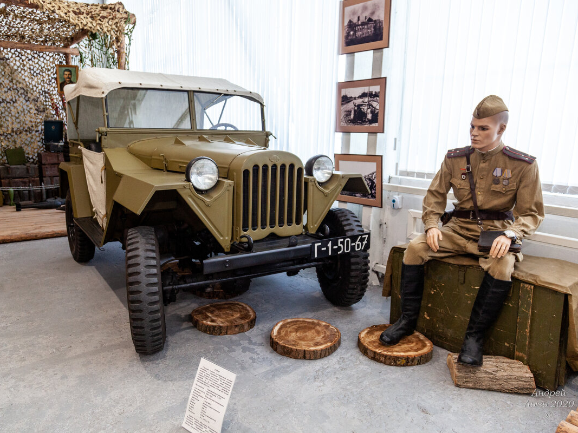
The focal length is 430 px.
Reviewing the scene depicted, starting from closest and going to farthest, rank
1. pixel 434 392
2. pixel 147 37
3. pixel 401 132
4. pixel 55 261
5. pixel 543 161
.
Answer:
1. pixel 434 392
2. pixel 543 161
3. pixel 401 132
4. pixel 55 261
5. pixel 147 37

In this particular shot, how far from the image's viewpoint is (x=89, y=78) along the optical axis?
346cm

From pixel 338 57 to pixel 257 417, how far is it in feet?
10.2

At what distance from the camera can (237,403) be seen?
2.12 m

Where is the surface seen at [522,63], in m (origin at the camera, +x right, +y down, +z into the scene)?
(1.48, -0.97, 2.80)

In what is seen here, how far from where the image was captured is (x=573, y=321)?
2179 millimetres

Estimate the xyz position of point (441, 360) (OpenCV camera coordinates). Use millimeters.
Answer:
(902, 854, 2586)

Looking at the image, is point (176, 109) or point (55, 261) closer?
point (176, 109)

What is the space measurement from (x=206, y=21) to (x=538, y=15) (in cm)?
458

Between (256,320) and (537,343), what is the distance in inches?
68.0

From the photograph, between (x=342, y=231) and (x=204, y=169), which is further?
(x=342, y=231)

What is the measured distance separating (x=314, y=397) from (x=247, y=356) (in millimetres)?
547

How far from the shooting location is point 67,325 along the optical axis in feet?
9.66

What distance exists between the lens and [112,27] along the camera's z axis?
6.38 metres

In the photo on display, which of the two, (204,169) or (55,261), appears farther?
(55,261)

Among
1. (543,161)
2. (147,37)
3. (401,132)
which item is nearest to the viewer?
(543,161)

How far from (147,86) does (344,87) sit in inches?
66.6

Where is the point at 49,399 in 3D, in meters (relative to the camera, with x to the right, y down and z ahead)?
(-1.19, 0.91, 2.12)

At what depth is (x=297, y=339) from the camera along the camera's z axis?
269 cm

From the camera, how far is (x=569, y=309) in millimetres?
2180

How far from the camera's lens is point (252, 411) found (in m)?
2.06

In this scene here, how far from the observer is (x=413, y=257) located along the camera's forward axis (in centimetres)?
264

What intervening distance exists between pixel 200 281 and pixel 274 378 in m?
0.74
